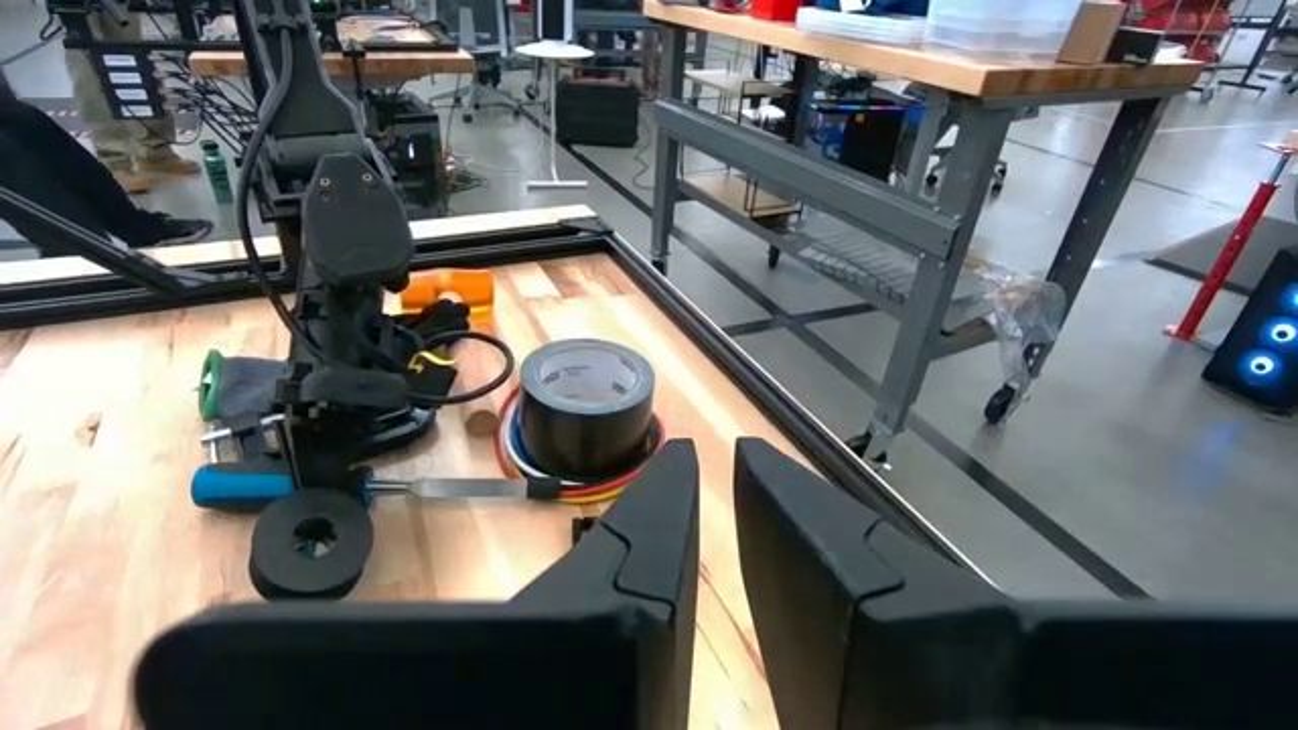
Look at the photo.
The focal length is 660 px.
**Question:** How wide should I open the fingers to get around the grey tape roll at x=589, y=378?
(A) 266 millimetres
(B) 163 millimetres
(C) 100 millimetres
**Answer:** (C)

